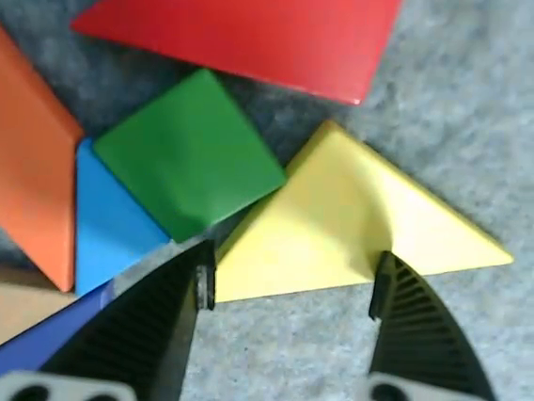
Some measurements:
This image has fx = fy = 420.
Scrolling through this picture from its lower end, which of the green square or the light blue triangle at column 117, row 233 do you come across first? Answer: The light blue triangle.
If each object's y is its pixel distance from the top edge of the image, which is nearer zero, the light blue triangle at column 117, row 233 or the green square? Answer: The green square.
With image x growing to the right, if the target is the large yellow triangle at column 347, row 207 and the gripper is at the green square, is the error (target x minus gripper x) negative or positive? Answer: Positive.
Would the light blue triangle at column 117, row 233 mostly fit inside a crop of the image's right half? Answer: No.
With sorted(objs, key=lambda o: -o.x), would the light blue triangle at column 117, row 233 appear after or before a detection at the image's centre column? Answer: After.
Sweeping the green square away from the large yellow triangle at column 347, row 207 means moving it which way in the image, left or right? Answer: Left.
